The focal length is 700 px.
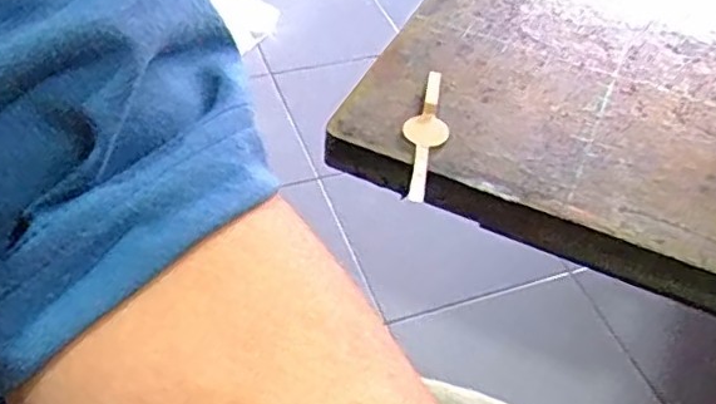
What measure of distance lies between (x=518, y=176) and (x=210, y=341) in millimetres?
168

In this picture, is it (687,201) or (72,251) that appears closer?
(72,251)

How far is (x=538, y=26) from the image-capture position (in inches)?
13.72

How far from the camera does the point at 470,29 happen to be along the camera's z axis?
0.341 metres

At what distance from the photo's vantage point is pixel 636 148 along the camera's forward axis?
28.7 centimetres

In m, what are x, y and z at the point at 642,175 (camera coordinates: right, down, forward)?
(0.112, -0.011, 0.276)

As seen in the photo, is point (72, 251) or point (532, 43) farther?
point (532, 43)

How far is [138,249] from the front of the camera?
0.140 metres

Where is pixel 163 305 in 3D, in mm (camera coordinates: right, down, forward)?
(-37, 20, 134)

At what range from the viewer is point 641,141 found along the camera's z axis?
29.0 cm

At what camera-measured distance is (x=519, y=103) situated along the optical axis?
0.991 feet

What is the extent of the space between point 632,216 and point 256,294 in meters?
0.172

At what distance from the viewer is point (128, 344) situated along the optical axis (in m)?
0.131

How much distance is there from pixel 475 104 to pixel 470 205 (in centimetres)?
5.1

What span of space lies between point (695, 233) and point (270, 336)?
0.614 feet

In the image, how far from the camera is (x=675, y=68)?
33.3 centimetres

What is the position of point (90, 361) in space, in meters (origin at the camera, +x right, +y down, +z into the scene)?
(-0.052, 0.031, 0.135)

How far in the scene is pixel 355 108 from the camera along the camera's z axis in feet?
0.954

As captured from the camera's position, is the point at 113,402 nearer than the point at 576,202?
Yes

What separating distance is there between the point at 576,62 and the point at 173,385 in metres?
0.260

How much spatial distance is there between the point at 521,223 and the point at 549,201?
14 mm

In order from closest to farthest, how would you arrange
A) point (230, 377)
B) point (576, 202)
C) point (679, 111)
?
point (230, 377), point (576, 202), point (679, 111)

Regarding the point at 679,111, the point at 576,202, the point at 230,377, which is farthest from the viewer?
the point at 679,111
